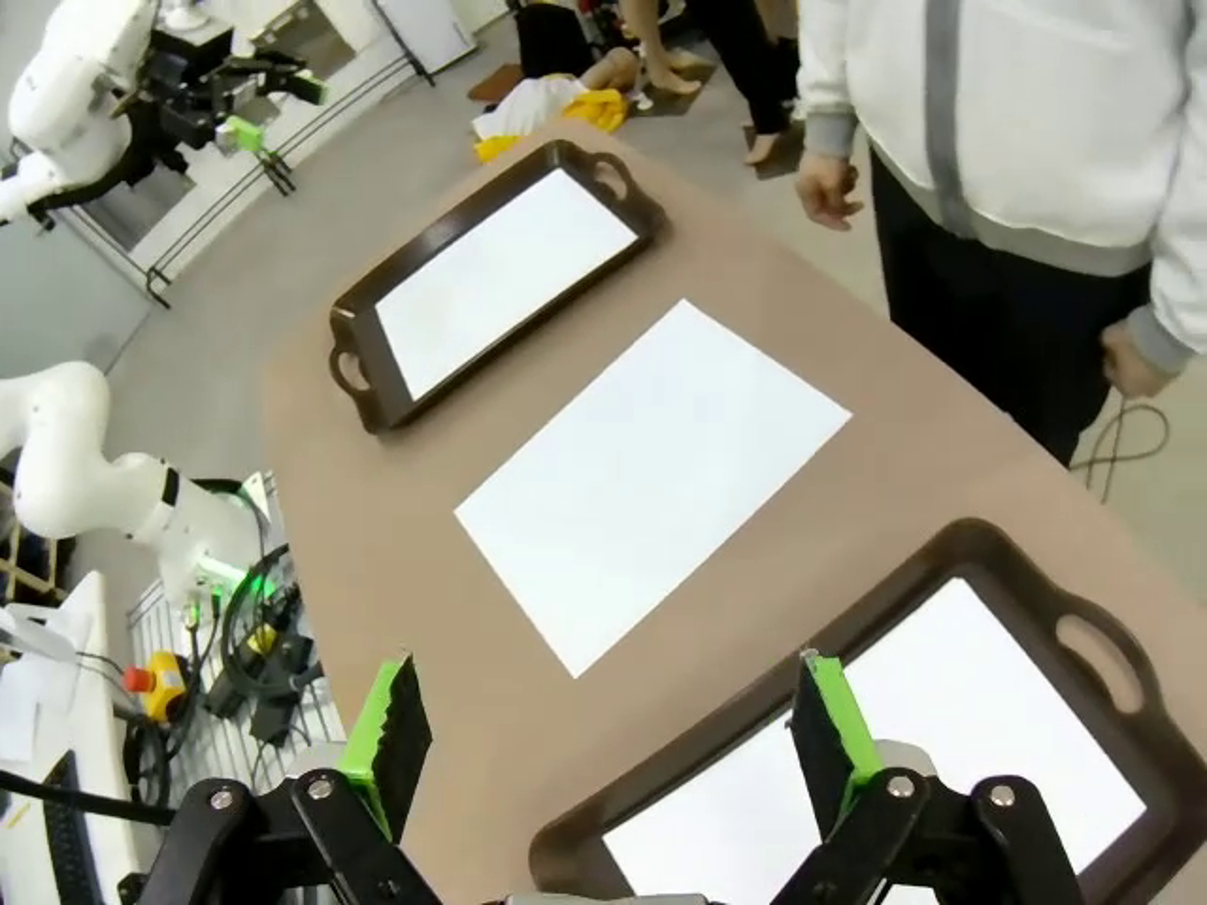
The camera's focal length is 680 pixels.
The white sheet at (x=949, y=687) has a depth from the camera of 38 cm.
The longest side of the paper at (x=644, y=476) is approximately 29 cm.
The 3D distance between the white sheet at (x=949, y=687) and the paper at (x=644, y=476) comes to 29 cm.
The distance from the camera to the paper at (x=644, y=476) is 56 cm.
